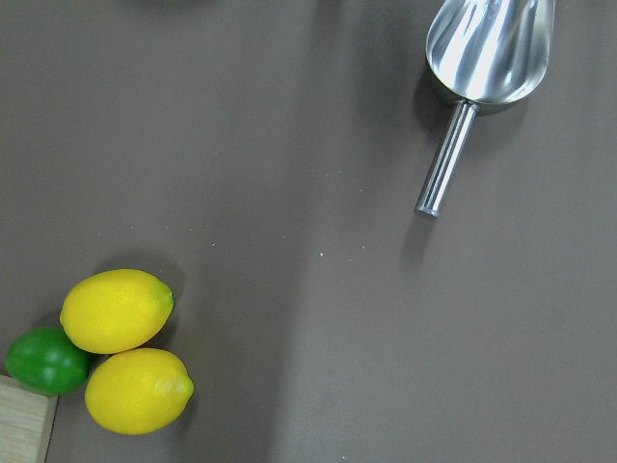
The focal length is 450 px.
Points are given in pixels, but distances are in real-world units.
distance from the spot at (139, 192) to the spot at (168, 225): 4 centimeters.
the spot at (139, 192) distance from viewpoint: 41 centimeters.
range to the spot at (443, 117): 39 centimeters.
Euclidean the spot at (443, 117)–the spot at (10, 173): 40 centimeters.
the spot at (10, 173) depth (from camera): 42 centimeters.
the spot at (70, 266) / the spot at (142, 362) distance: 13 centimeters.
